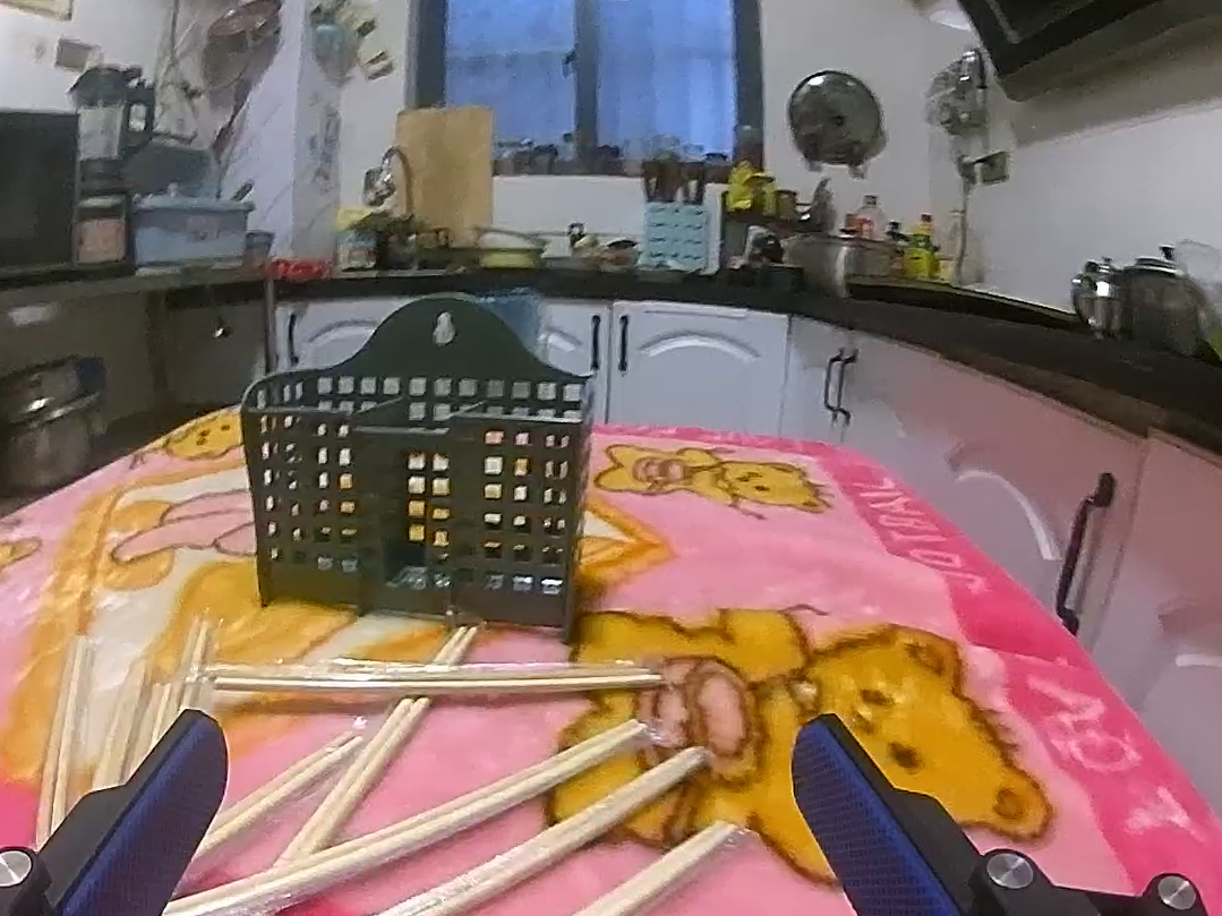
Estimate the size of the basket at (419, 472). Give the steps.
True span ≈ 17.5 cm
Edge pixels: (399, 612), (426, 298)
Span in pixels = √((426 - 399)² + (612 - 298)²) = 315 px
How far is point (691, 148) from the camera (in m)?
1.89
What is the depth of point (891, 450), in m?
0.83
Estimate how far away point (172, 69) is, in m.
1.46
